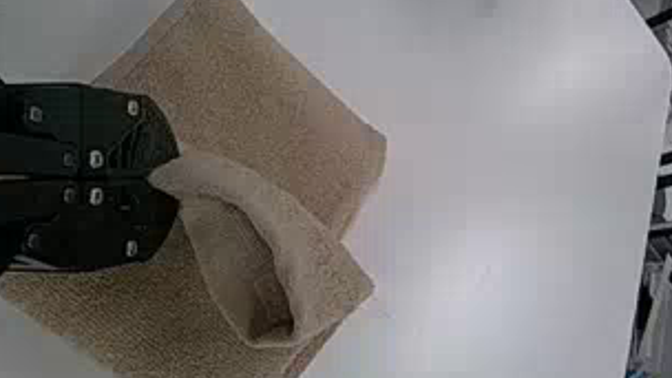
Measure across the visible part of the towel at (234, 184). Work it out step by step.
True size ~ 20.8 cm
Opposite edges: (91, 352), (321, 83)
Apparent size = sqrt((321 - 91)**2 + (352 - 83)**2) = 354 px
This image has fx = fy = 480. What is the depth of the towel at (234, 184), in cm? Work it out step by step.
Depth = focal length * true size / apparent size = 480 * 20.8 / 354 = 28.2 cm
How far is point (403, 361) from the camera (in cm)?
34.3
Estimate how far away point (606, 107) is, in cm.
62.2
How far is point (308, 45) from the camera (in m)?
0.374
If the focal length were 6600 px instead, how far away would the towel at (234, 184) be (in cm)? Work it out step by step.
Depth = focal length * true size / apparent size = 6600 * 20.8 / 354 = 387.8 cm
